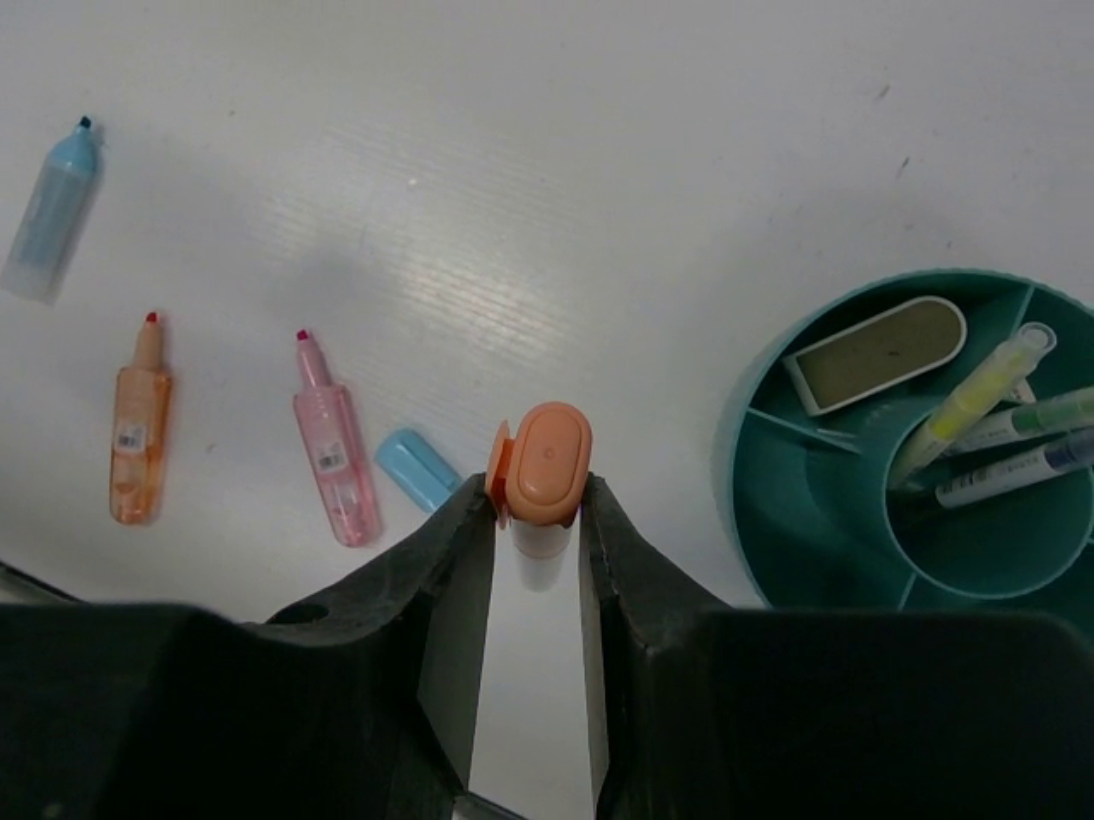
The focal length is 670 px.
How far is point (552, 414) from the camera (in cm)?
12.5
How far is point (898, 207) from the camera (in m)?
0.316
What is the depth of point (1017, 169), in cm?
30.9
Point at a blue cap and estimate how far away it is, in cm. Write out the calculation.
Pixel: (407, 460)
Edge pixels: (399, 486), (434, 451)
Size in pixels = sqrt((434 - 399)^2 + (486 - 451)^2) = 49 px
Physical size: about 2.4 cm
Distance = focal length * physical size / size in pixels = 670 * 2.4 / 49 = 32.8 cm
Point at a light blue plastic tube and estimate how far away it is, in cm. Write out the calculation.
Pixel: (65, 180)
Edge pixels: (21, 296), (88, 119)
Size in pixels = sqrt((88 - 21)^2 + (296 - 119)^2) = 189 px
Physical size: about 10.5 cm
Distance = focal length * physical size / size in pixels = 670 * 10.5 / 189 = 37.2 cm
